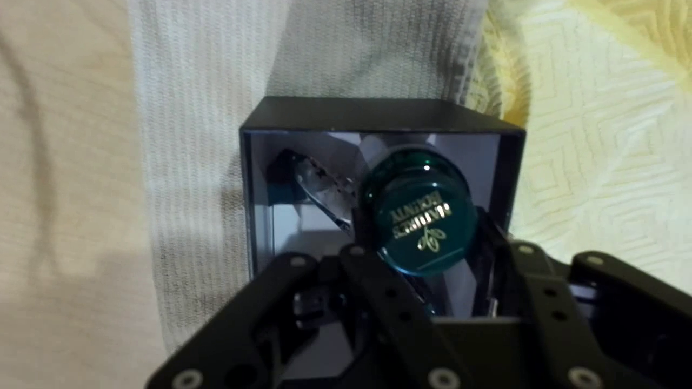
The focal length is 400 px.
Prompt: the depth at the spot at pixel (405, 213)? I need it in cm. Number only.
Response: 14.6

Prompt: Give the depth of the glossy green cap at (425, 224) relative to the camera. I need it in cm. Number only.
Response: 14.7

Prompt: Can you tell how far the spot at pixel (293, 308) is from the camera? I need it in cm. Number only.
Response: 10.9

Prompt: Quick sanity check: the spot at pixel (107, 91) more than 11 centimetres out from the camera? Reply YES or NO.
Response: YES

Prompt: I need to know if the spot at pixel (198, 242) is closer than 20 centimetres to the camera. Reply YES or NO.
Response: NO

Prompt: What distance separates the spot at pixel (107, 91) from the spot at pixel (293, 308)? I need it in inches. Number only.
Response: 8.6

